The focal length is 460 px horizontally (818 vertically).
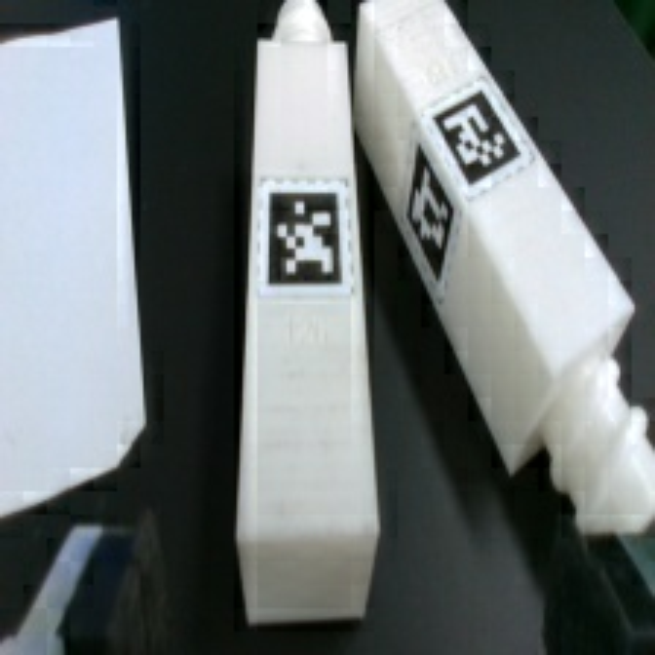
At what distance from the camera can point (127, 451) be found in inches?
5.30

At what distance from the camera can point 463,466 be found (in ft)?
0.46

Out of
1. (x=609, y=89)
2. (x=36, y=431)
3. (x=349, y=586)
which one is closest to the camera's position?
(x=349, y=586)

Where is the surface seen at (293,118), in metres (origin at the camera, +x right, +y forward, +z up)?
(-0.012, 0.142, 0.035)

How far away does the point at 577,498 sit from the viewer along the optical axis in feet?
0.41

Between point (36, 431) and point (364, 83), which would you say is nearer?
point (36, 431)

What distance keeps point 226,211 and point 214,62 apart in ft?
0.17

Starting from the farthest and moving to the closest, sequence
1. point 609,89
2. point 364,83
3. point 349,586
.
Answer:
point 609,89 > point 364,83 > point 349,586

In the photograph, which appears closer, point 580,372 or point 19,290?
point 580,372

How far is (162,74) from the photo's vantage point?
0.20m

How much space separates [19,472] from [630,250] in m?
0.21

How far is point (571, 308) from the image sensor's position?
0.12m

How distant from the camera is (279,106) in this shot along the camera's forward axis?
0.471 feet

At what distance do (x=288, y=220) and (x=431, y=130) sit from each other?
0.05 meters

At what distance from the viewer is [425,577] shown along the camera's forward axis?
0.13 m

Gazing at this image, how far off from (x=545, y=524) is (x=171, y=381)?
0.375ft

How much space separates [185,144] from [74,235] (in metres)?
0.04

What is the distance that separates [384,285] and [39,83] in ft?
0.49

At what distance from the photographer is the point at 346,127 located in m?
0.14

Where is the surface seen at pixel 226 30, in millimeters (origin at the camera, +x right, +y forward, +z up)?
(-48, 211, 75)

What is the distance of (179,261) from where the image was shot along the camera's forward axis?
0.16 m

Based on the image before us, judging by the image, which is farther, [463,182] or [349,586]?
[463,182]

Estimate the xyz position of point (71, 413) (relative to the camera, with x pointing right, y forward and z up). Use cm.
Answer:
(-7.7, 13.8, -1.5)
